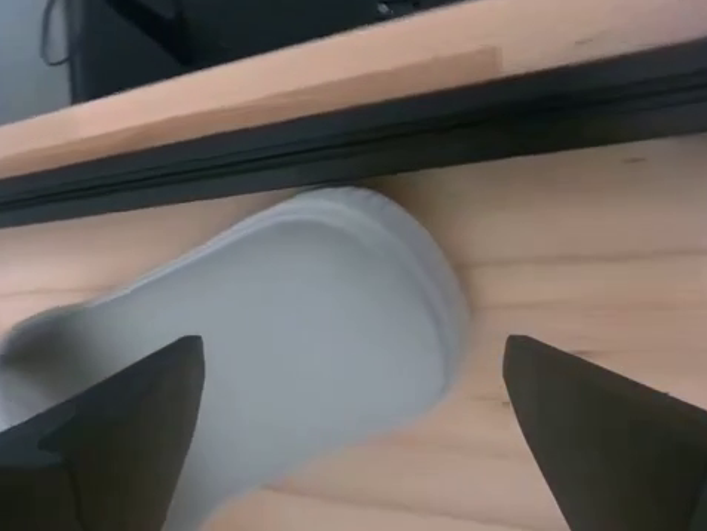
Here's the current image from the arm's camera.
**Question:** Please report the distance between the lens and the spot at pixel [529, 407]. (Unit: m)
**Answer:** roughly 0.101 m

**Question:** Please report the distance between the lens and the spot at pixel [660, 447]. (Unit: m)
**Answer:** roughly 0.070 m

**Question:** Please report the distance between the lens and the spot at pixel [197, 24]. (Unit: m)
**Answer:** roughly 0.516 m

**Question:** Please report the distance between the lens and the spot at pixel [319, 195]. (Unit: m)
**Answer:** roughly 0.151 m

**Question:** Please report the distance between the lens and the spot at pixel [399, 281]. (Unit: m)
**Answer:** roughly 0.148 m

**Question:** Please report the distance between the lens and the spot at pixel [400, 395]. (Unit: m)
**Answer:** roughly 0.166 m

